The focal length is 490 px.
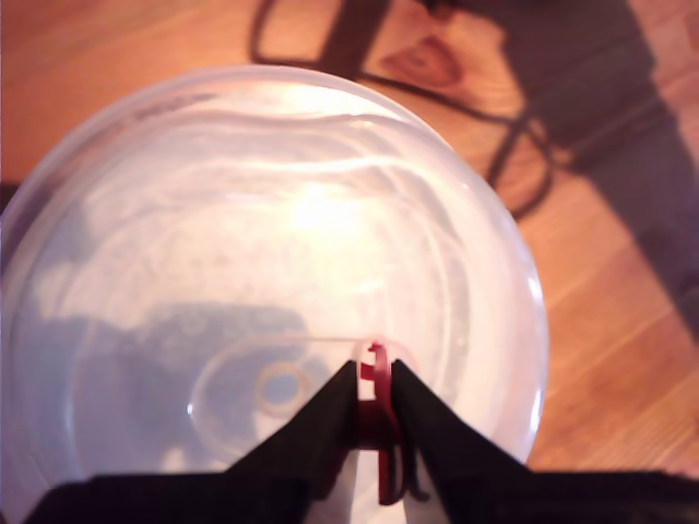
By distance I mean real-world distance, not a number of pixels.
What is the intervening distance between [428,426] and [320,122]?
0.429 ft

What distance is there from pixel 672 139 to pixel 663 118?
1.3 centimetres

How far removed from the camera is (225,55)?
196 mm

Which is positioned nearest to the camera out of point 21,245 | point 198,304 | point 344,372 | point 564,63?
point 344,372

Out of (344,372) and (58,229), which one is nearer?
(344,372)

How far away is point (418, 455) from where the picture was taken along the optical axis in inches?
3.55

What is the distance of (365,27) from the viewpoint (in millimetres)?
213

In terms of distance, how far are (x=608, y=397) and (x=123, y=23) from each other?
29.3cm

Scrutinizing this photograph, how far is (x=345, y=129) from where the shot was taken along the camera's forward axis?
19.2 centimetres

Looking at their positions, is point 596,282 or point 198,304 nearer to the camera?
point 198,304

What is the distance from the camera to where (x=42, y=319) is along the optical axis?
0.171 metres

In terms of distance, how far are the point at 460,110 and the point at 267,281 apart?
120mm

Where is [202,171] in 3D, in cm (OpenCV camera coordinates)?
(-5.8, -3.7, 18.1)

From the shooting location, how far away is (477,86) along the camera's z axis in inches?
9.17

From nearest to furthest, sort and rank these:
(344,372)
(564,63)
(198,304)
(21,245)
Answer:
(344,372), (21,245), (198,304), (564,63)

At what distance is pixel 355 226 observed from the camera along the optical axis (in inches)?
7.99

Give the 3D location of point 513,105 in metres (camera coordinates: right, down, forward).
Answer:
(0.074, -0.081, 0.240)

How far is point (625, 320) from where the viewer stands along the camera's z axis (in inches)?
10.85

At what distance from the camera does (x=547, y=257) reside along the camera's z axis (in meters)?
0.255

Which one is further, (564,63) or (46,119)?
(564,63)

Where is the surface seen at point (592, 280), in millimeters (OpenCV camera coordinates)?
(123, 4, 266)

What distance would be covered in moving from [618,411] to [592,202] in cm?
11.9

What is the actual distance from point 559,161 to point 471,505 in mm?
225
